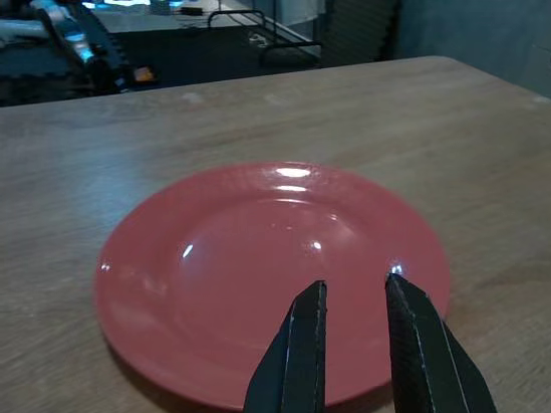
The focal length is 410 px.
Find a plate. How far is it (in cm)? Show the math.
Position in the image: (204, 268)
Endpoints: (95, 295), (447, 275)
Size in pixels = √((447 - 95)² + (295 - 275)²) = 353 px
Actual size ≈ 20.3 cm
Distance from the camera = focal length × actual size / size in pixels = 410 × 20.3 / 353 = 23.6 cm
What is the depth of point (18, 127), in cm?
37.9
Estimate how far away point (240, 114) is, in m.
0.45
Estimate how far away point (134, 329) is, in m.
0.21
